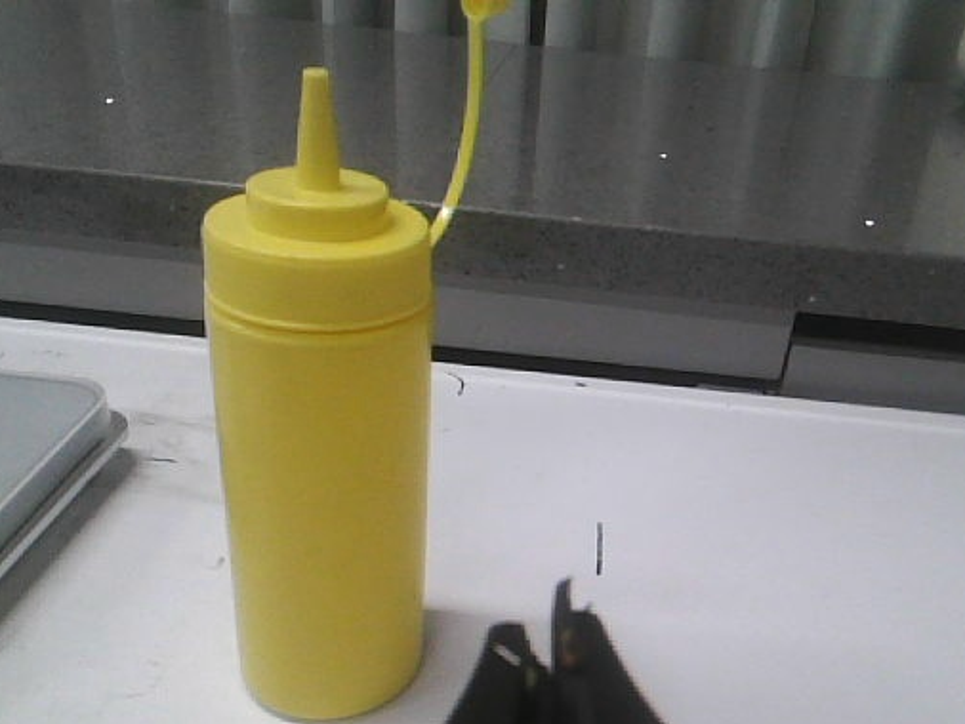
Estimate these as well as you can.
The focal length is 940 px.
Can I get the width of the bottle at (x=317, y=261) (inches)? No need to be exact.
Best guess: 2 in.
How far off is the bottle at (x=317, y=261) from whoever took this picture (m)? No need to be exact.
It's 0.23 m away.
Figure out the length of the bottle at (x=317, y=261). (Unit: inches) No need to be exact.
Maybe 8 in.
